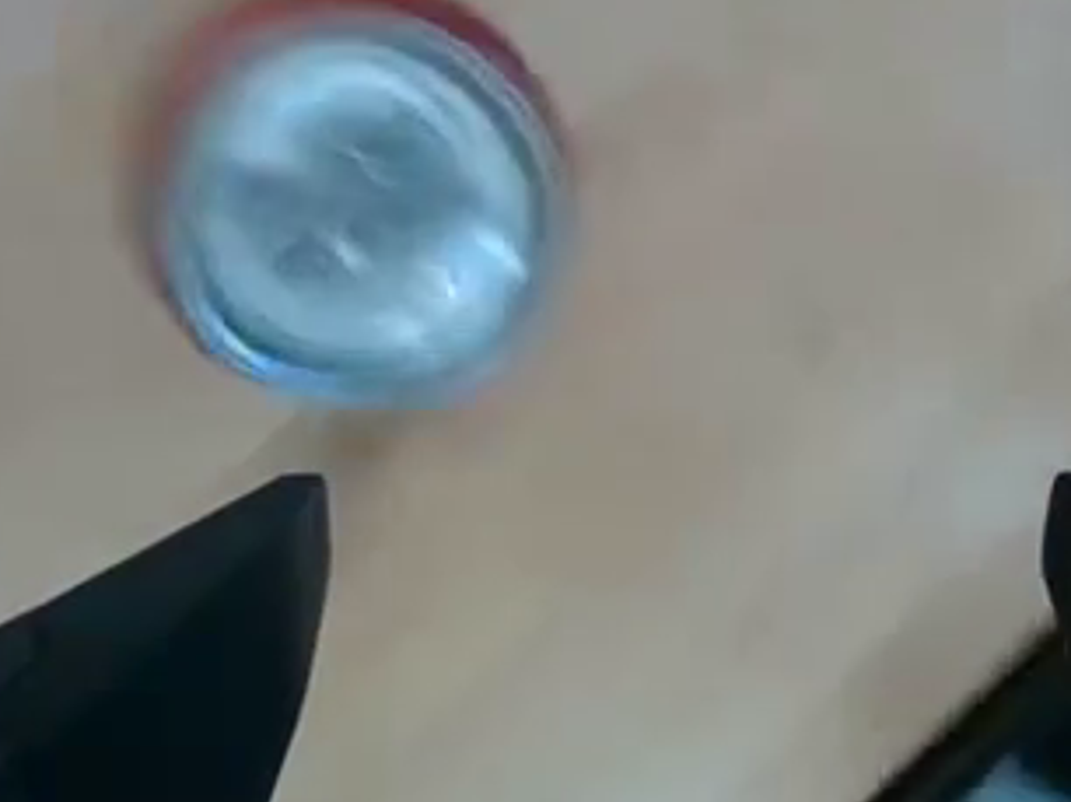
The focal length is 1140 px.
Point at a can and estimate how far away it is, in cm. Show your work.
Location: (362, 166)
Edges: (155, 187), (565, 187)
Size in pixels = 565 - 155 = 410 px
Physical size ~ 9.7 cm
Depth = focal length * physical size / size in pixels = 1140 * 9.7 / 410 = 27.0 cm
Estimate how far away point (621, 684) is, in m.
0.34
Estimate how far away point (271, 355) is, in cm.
27.9
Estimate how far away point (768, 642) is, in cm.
34.9
